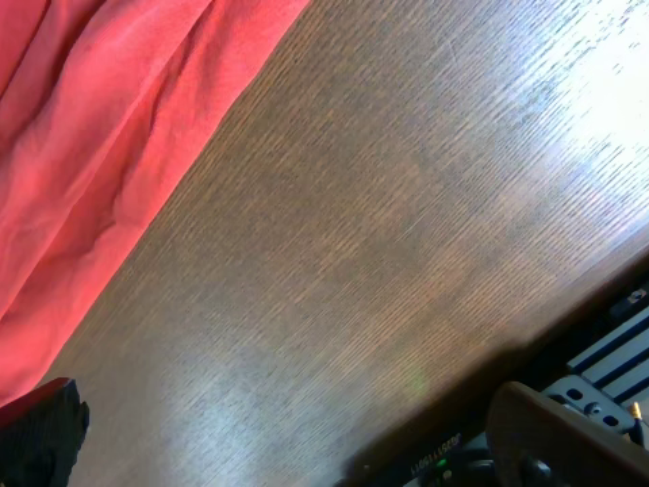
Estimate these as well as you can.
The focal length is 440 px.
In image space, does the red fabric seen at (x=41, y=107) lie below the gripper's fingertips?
no
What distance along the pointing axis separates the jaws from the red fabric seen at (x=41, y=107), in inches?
5.0
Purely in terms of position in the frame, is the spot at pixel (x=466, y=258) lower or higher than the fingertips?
higher
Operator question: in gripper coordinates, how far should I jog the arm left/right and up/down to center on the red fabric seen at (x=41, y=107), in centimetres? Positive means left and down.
(10.9, -4.5)
